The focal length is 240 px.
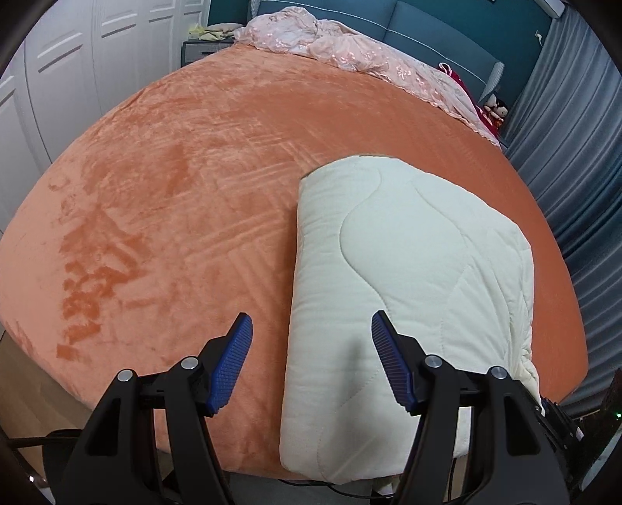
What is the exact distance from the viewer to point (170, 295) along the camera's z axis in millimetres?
226

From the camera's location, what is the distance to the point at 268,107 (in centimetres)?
50.0

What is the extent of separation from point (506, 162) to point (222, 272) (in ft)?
5.001

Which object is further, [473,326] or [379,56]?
[379,56]

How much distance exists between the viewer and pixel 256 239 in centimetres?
29.4

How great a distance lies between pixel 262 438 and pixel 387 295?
18.2 cm

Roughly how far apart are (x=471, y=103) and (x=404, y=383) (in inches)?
67.12

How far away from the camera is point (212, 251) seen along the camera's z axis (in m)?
0.269

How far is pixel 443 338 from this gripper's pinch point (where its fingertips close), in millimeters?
95

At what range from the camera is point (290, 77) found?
26.69 inches

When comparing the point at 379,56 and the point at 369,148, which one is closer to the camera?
the point at 369,148

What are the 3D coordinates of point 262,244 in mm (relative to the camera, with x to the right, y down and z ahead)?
(-59, -11, 292)

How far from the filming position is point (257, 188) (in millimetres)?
343

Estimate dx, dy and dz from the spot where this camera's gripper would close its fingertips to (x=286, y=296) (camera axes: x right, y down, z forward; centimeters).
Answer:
(-2.6, 1.3, 13.5)

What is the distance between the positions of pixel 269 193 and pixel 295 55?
1.100 meters

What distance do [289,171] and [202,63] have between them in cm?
76.5

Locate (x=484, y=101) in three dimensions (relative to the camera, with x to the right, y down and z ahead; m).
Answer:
(1.413, -1.231, 1.262)

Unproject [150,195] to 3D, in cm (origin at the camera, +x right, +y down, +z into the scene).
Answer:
(-23.5, -8.4, 28.7)

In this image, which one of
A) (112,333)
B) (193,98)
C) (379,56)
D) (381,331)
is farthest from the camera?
(379,56)

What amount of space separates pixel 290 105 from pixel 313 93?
0.528ft

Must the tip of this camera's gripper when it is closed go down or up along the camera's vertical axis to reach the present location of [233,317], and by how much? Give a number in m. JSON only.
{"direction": "down", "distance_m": 0.032}

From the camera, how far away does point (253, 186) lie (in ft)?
1.124

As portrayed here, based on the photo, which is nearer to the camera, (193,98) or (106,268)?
(106,268)

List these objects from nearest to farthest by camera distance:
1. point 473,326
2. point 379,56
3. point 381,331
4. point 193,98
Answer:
point 381,331, point 473,326, point 193,98, point 379,56

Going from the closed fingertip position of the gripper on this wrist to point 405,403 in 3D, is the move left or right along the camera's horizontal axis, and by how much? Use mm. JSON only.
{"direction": "right", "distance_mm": 33}

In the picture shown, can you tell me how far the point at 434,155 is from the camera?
1.944 feet

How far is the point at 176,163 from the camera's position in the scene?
1.094 ft
